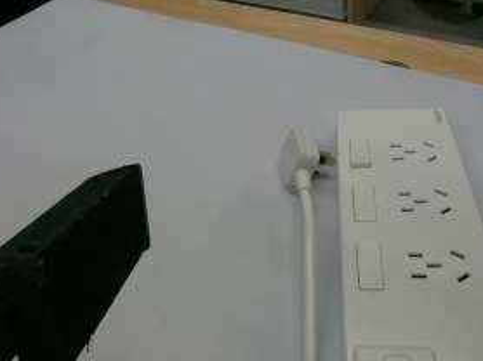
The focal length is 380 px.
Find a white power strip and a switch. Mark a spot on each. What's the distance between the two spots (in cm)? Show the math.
White power strip: at (426, 306), depth: about 19.7 cm
Switch: at (367, 247), depth: about 22.3 cm
Gap in the image plane: about 3.5 cm
Depth gap = 22.3 - 19.7 = 2.6 cm
Straight-line distance = sqrt(gap in the image plane^2 + depth gap^2) = sqrt(3.5^2 + 2.6^2) = 4.4 cm
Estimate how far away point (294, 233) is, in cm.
26.3
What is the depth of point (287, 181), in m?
0.28
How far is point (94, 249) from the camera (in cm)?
7.0
